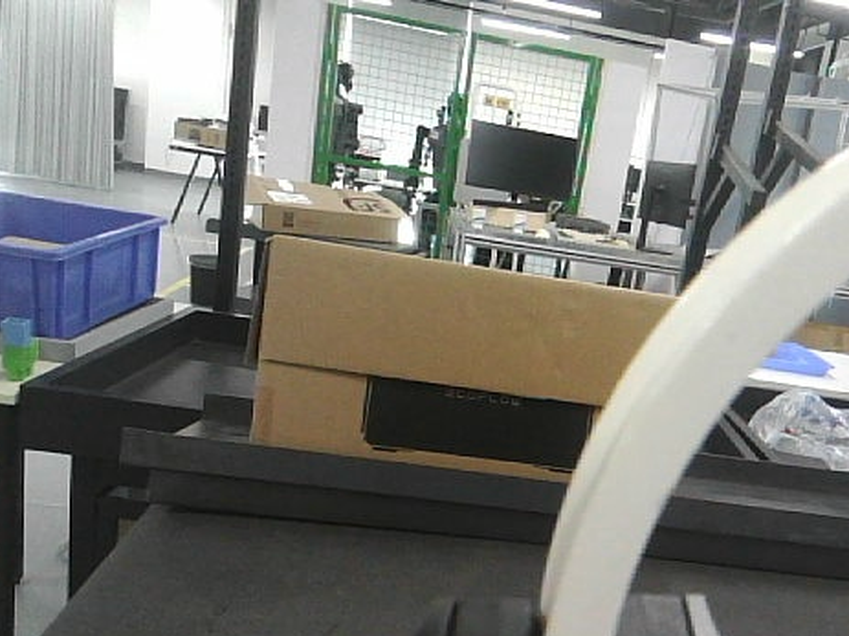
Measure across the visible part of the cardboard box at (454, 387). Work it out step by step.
Actual size ≈ 21.3 cm
Edge pixels: (442, 467), (473, 268)
Apparent size = √((473 − 442)² + (467 − 268)²) = 201 px
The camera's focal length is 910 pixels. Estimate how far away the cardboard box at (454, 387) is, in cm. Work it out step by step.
Depth = focal length × actual size ÷ apparent size = 910 × 21.3 ÷ 201 = 96.4 cm
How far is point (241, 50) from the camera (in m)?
1.75
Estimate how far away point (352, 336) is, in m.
0.92
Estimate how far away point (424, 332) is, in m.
0.93
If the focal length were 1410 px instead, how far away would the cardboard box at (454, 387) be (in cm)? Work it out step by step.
Depth = focal length × actual size ÷ apparent size = 1410 × 21.3 ÷ 201 = 149.4 cm
